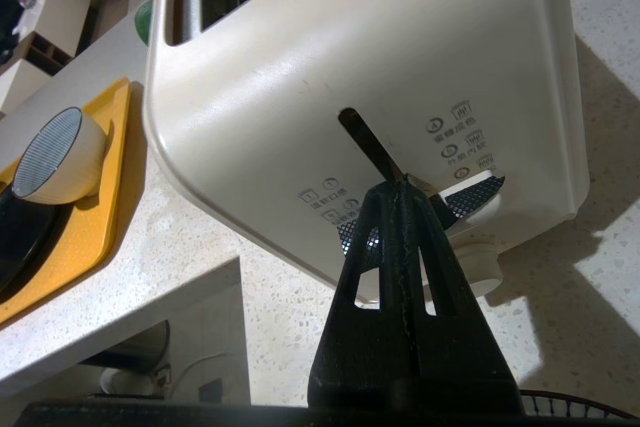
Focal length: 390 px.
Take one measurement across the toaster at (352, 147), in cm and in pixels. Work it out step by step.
Physical size ≈ 13.7 cm
Edge pixels: (152, 147), (584, 147)
Size in the image = 584 − 152 = 432 px
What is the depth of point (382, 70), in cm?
9.1
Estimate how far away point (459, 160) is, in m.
0.120
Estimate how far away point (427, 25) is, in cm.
8.6
